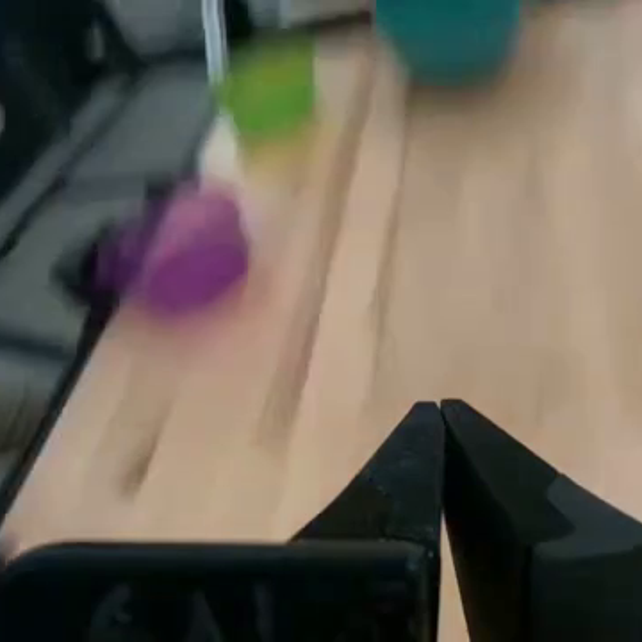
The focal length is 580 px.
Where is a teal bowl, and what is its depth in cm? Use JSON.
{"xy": [453, 36], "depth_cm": 50.4}
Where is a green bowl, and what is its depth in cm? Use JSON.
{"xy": [266, 88], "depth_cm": 56.0}
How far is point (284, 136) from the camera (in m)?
0.54
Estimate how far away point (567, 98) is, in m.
0.46
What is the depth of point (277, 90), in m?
0.56
